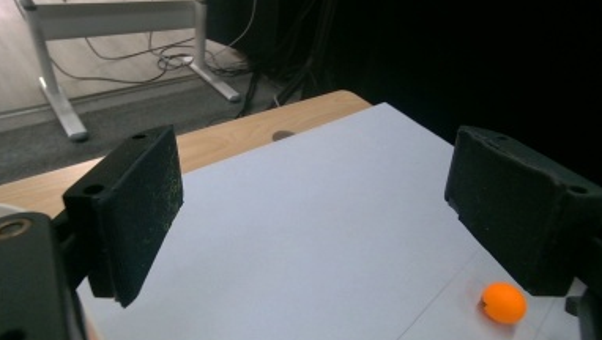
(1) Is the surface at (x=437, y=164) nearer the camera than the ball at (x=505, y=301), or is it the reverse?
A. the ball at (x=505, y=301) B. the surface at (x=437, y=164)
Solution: A
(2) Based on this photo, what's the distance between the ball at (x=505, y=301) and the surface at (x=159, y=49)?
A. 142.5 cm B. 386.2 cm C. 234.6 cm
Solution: C
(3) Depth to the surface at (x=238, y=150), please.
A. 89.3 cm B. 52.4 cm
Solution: B
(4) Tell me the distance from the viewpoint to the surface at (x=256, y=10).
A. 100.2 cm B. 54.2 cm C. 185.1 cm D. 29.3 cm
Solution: C
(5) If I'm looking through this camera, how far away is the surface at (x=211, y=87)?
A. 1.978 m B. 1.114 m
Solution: A
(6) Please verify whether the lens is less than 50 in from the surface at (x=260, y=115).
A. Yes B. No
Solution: A
